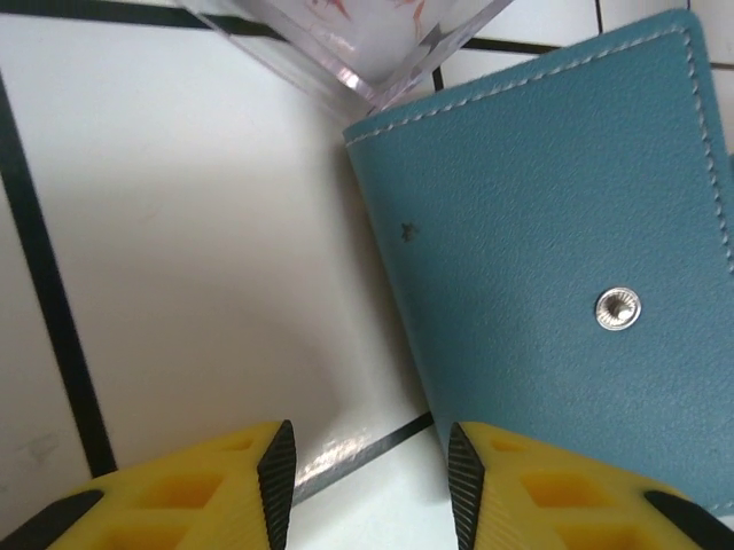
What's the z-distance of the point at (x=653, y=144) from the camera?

Roughly 3.4 inches

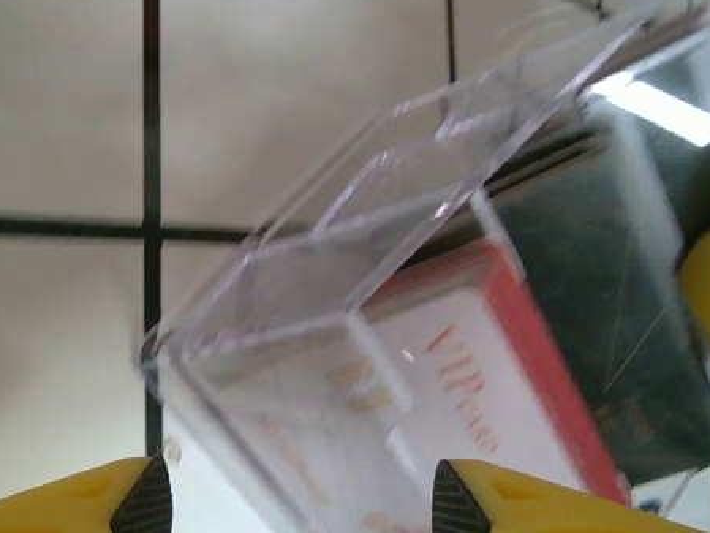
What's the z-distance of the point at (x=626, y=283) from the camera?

Roughly 5.2 inches

